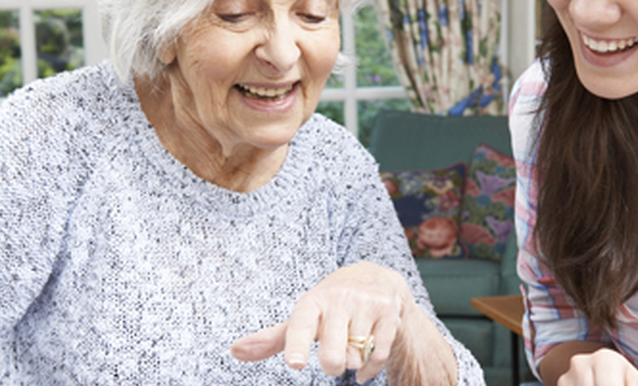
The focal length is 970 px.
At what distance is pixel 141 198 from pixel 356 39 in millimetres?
3838

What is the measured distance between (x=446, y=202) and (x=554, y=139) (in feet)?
8.54

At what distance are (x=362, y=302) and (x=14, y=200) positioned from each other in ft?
1.31

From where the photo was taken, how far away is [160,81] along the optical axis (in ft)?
3.50

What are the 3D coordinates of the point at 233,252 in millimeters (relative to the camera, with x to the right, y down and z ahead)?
(-88, 62, 1035)

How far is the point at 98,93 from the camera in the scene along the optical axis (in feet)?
3.50

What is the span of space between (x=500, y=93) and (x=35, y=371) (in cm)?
389

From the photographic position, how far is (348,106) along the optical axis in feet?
15.5

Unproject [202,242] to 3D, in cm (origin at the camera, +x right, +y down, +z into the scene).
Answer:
(-12, 5, 103)

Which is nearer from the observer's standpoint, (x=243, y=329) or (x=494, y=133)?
(x=243, y=329)

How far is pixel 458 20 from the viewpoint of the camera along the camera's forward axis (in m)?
4.51

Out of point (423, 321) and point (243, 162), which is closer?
point (423, 321)

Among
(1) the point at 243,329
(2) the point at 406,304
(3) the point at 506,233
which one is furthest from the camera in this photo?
(3) the point at 506,233

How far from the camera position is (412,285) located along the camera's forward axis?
103 cm

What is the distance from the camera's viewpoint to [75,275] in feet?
3.29

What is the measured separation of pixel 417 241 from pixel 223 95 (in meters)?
2.74

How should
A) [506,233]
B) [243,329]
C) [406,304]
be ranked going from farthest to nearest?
[506,233] → [243,329] → [406,304]

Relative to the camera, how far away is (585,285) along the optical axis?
108 centimetres

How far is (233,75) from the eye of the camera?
0.96 m

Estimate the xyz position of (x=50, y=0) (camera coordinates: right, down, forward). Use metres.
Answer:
(-1.17, -0.85, 4.40)

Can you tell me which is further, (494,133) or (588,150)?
(494,133)

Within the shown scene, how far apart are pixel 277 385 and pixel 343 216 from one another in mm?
214

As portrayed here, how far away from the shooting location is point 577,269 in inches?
42.7
